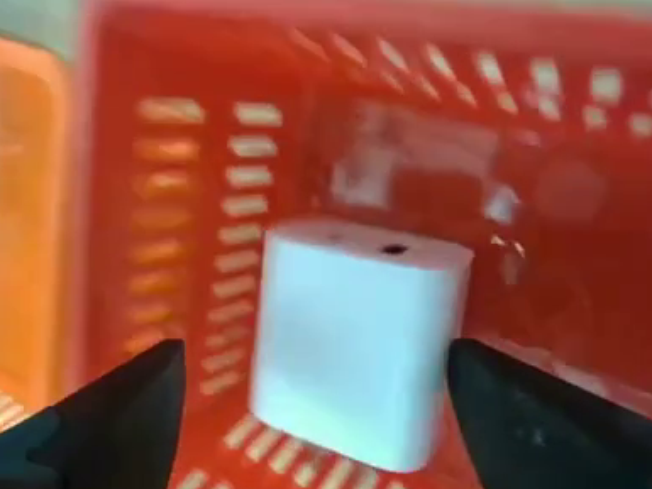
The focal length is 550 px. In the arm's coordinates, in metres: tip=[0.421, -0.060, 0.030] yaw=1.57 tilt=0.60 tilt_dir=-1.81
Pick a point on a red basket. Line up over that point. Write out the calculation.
Red basket: pixel (607, 181)
Spot straight below the gripper: (322, 365)
Error right in the picture ≈ 0.044 m
Error up in the picture ≈ 0.036 m
Picture right, in the arm's axes = (cos(yaw), sin(yaw)) = (cos(1.57), sin(1.57)) = (0.001, 1.000)
Picture up, in the arm's axes = (-sin(yaw), cos(yaw)) = (-1.000, 0.001)
Move = error right * picture right + error up * picture up = 0.044 * (0.001, 1.000) + 0.036 * (-1.000, 0.001) = (-0.036, 0.044) m
Target = tip + move = (0.421, -0.060) + (-0.036, 0.044) = (0.385, -0.016) m
Distance to move = sqrt((-0.036)^2 + 0.044^2) = 0.057 m
Already lined up (within 0.02 m)? 0.057 >= 0.02, so no
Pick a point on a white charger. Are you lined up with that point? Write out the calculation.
White charger: pixel (361, 340)
Spot straight below the gripper: (322, 365)
Error right in the picture ≈ 0.009 m
Error up in the picture ≈ 0.007 m
Picture right, in the arm's axes = (cos(yaw), sin(yaw)) = (cos(1.57), sin(1.57)) = (0.001, 1.000)
Picture up, in the arm's axes = (-sin(yaw), cos(yaw)) = (-1.000, 0.001)
Move = error right * picture right + error up * picture up = 0.009 * (0.001, 1.000) + 0.007 * (-1.000, 0.001) = (-0.007, 0.009) m
Target = tip + move = (0.421, -0.060) + (-0.007, 0.009) = (0.414, -0.051) m
Distance to move = sqrt((-0.007)^2 + 0.009^2) = 0.011 m
Lined up (within 0.02 m)? 0.011 < 0.02, so yes
